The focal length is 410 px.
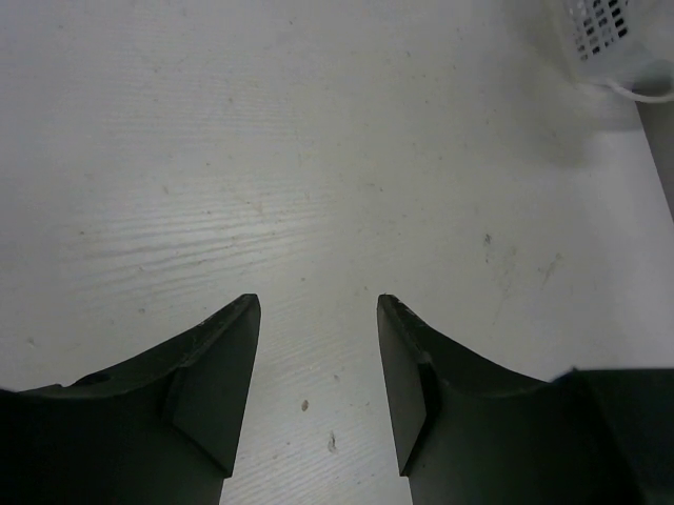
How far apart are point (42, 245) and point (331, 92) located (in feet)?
0.628

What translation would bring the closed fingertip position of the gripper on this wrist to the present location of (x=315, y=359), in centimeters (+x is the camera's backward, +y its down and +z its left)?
(-8.4, 4.1, 0.3)

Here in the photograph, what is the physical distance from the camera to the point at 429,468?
3.14 inches

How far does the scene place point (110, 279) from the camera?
188 millimetres

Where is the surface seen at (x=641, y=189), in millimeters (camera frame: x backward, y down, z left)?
(-500, -84, -385)

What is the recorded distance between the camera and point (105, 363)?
18.1cm

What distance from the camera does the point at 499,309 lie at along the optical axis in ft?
1.058

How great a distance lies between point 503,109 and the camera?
1.234 feet

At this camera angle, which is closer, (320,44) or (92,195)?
(92,195)

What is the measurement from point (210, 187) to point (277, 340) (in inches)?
3.55

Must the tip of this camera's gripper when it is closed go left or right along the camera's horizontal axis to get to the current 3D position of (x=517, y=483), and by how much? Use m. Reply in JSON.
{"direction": "right", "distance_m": 0.028}

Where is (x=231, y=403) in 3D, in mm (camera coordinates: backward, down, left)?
(-113, 40, 27)

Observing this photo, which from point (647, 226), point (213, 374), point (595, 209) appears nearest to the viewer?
point (213, 374)

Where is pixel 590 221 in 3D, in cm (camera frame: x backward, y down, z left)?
(-42.2, -3.8, -27.1)

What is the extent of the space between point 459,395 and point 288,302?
0.176 m

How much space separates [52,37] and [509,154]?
1.121ft

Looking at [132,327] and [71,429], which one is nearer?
[71,429]

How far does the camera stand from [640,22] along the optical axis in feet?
1.245

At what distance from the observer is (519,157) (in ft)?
1.232

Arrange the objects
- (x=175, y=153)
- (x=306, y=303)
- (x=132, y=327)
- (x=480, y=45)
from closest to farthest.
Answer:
(x=132, y=327)
(x=175, y=153)
(x=306, y=303)
(x=480, y=45)

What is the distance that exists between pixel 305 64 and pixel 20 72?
15.6 centimetres

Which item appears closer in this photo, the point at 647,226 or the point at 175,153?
the point at 175,153

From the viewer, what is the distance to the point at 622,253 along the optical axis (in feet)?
1.459

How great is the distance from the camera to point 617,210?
45.6 centimetres

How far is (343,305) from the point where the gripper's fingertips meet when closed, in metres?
0.102

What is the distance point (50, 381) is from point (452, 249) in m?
0.257

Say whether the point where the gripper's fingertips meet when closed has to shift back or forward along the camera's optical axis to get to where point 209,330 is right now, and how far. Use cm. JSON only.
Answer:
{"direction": "back", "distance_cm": 4.3}
